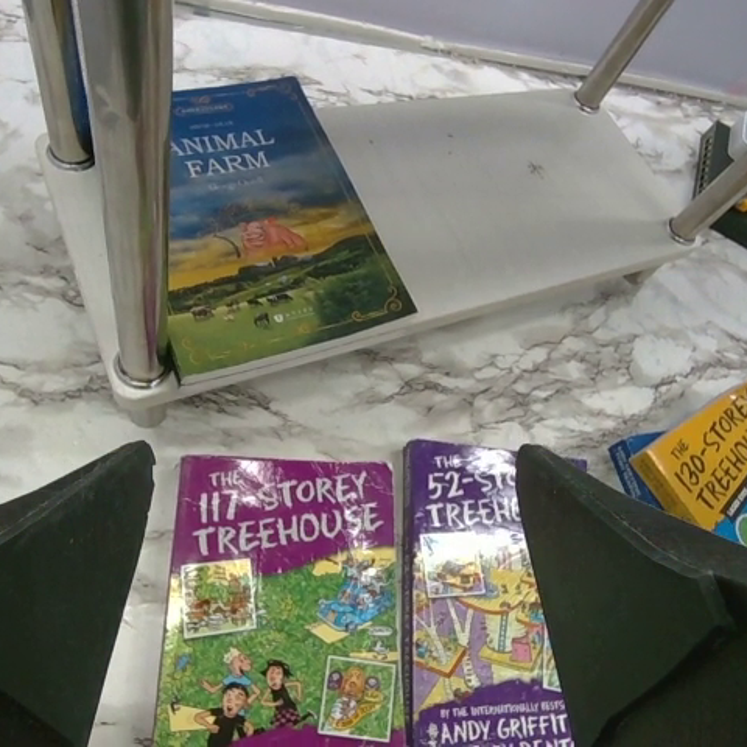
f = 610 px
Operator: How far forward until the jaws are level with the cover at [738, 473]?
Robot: 153 mm
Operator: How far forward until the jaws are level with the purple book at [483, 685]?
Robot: 10 mm
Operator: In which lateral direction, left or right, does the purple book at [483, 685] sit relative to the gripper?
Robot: Right
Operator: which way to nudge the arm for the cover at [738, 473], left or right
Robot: Right
